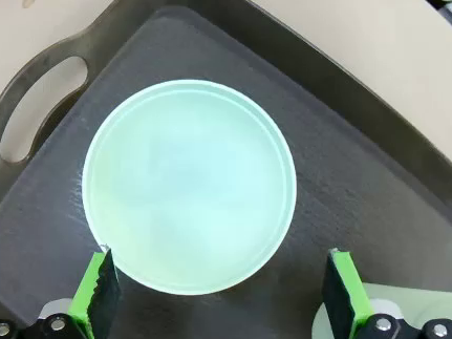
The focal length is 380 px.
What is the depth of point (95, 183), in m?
0.189
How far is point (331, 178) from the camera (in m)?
0.261
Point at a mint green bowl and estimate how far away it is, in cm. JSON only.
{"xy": [191, 182], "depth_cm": 21.7}
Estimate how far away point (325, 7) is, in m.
0.287
